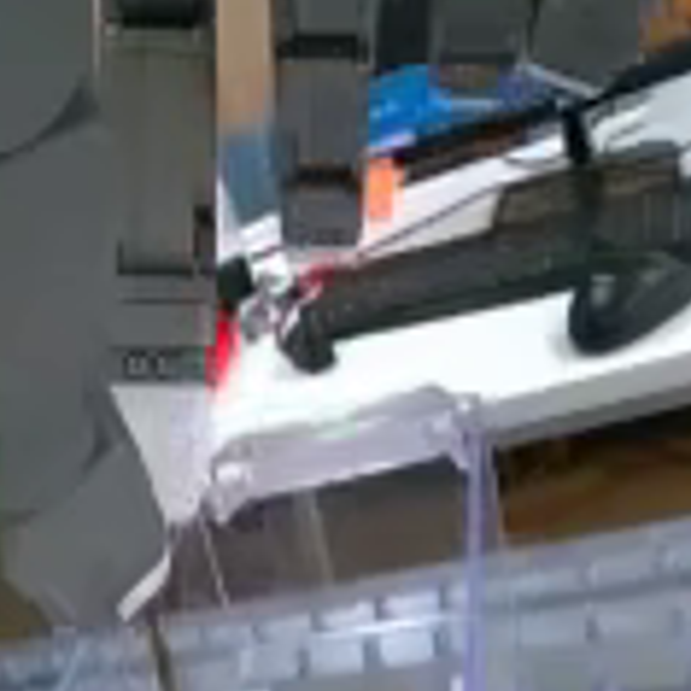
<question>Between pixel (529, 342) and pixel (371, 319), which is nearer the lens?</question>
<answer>Pixel (529, 342).</answer>
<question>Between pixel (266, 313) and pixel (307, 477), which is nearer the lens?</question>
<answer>Pixel (307, 477).</answer>
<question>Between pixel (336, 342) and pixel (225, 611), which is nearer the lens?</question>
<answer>Pixel (225, 611).</answer>
